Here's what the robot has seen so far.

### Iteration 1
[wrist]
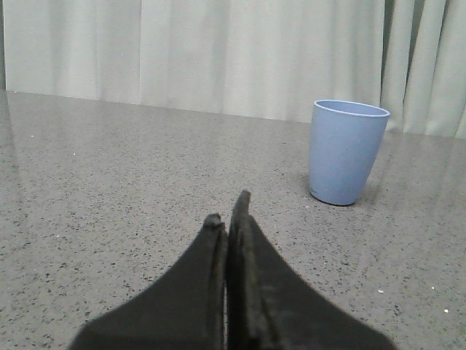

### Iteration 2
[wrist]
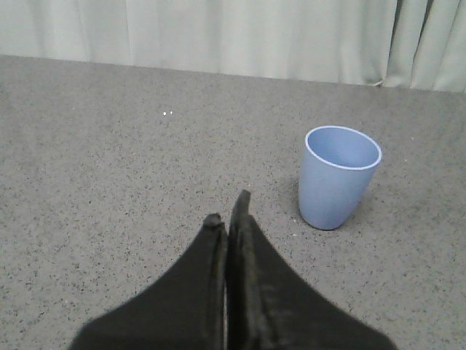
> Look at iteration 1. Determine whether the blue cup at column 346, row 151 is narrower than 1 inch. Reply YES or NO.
NO.
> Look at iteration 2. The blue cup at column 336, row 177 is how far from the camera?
14.0 inches.
